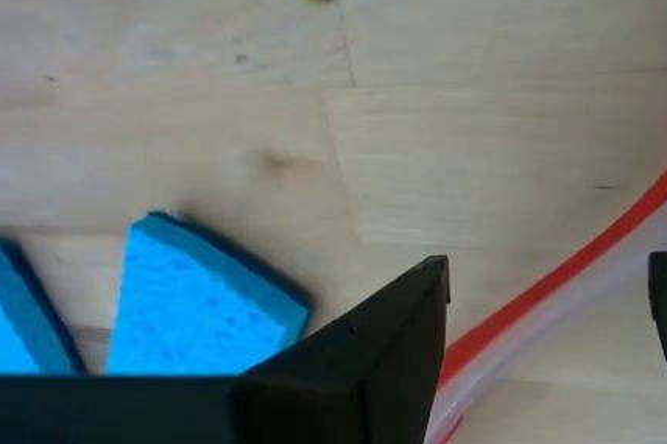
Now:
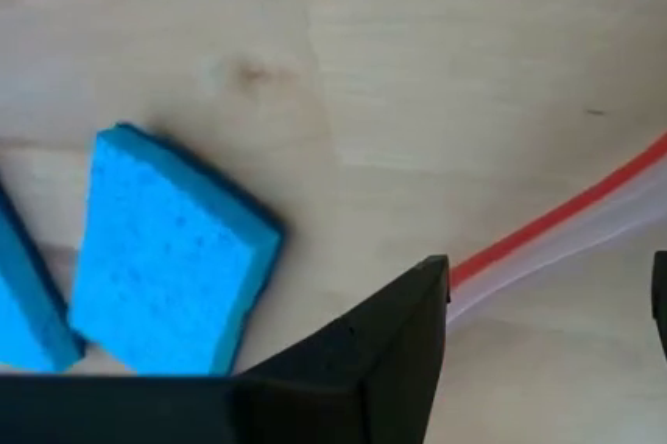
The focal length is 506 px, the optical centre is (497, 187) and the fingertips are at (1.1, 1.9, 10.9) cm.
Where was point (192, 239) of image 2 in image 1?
[223, 318]
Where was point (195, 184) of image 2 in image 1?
[226, 266]
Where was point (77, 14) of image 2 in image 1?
[110, 113]
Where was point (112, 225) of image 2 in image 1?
[146, 306]
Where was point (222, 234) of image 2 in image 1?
[253, 313]
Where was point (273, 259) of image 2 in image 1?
[301, 333]
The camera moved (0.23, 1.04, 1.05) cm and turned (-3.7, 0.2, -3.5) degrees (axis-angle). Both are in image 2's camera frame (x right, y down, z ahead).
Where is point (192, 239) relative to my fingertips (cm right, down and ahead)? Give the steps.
In image 1: (223, 318)
Lens distortion: small
Corrected for the turn = (223, 318) rotated by (3.7, -0.2, 3.5) degrees = (218, 267)
Shift in y = 267 − 239 = 28 px
Pixels from centre = 267 − 187 = 80 px
Depth = (focal length × move down − pixels from centre × move ahead) / shift = (506 × 1.04 − 80 × 1.05) / 28 = (526.24 − 84) / 28 = 442.24 / 28 = 15.8 cm
Right of the camera = (x − centre x) × depth / focal length = (192 − 497) × 15.8 / 506 = -9.5 cm
Down from the camera = (y − centre y) × depth / focal length = (239 − 187) × 15.8 / 506 = 1.6 cm
Offset = (right, down, depth) − fingertips = (-9.5, 1.6, 15.8) − (1.1, 1.9, 10.9) = (-10.6, -0.3, 4.9) cm
Is that point where the fingertips would close? no
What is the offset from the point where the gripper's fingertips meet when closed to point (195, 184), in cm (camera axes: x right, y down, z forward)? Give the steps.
In image 1: (226, 266)
Lens distortion: small
Corrected for the turn = (226, 266) rotated by (3.7, -0.2, 3.5) degrees = (222, 216)
Shift in y = 216 − 184 = 32 px
Pixels from centre = 216 − 187 = 29 px
Depth = (focal length × move down − pixels from centre × move ahead) / shift = (506 × 1.04 − 29 × 1.05) / 32 = (526.24 − 30.45) / 32 = 495.79 / 32 = 15.5 cm
Right of the camera = (x − centre x) × depth / focal length = (195 − 497) × 15.5 / 506 = -9.3 cm
Down from the camera = (y − centre y) × depth / focal length = (184 − 187) × 15.5 / 506 = -0.1 cm
Offset = (right, down, depth) − fingertips = (-9.3, -0.1, 15.5) − (1.1, 1.9, 10.9) = (-10.4, -2.0, 4.6) cm
Is that point where the fingertips would close? no
